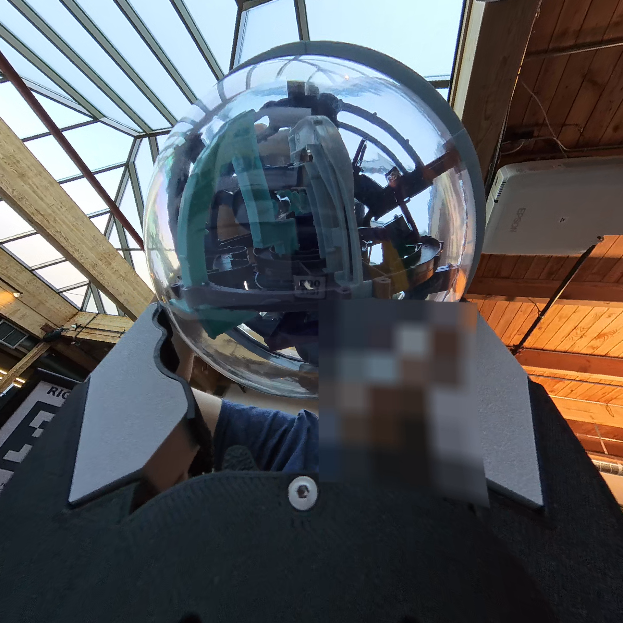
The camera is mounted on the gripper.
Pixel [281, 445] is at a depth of 38 centimeters.
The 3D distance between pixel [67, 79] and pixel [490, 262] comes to 734 centimeters.
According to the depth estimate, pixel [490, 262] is 278 centimeters from the camera.
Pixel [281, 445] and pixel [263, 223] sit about 36 centimeters from each other.
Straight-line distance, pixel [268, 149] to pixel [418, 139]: 6 centimeters.
